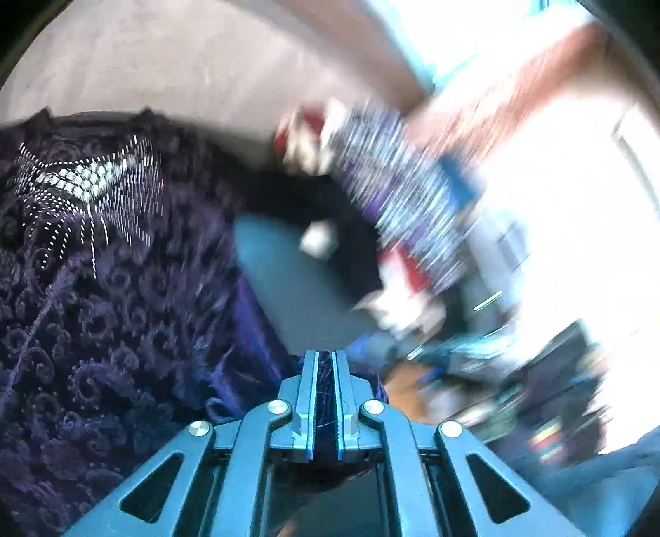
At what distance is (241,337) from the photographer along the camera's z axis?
0.21 m

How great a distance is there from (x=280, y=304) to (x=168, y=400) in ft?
0.50

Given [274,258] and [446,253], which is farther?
[446,253]

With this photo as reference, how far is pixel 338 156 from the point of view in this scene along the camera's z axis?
40.7 centimetres

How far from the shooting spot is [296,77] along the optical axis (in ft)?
1.36

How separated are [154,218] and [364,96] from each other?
0.61 meters

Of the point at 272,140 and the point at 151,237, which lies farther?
the point at 272,140

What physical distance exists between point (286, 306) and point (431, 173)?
0.36 m

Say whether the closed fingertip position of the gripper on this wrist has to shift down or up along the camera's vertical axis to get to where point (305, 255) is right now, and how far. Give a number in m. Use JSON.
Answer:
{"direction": "up", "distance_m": 0.074}

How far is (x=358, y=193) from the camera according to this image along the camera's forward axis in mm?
394

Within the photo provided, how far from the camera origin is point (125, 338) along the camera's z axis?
0.14 metres

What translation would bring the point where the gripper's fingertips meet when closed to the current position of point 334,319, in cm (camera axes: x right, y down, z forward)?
(1.1, 0.7, 17.7)

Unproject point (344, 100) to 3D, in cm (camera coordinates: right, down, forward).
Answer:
(4.7, -47.5, 52.8)

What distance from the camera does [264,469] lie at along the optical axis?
0.163ft

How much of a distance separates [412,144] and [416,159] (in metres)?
0.04

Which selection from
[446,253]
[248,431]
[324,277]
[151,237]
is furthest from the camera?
[446,253]

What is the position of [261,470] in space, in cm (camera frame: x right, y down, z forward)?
(-1.6, 4.5, 4.8)

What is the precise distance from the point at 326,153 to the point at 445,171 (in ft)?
1.57

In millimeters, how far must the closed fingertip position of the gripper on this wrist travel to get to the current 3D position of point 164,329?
135

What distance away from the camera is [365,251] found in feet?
1.22

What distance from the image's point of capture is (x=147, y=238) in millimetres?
193

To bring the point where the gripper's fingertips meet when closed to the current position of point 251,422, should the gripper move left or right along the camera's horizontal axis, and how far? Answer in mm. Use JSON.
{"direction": "left", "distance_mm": 22}

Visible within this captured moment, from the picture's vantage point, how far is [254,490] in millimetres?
41

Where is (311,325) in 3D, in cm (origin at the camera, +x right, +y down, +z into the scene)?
(-1.6, 4.5, 27.9)

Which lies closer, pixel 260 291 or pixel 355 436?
pixel 355 436

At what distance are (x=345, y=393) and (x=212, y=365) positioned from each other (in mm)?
144

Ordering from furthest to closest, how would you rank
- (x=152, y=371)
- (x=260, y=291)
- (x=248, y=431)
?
(x=260, y=291) > (x=152, y=371) > (x=248, y=431)
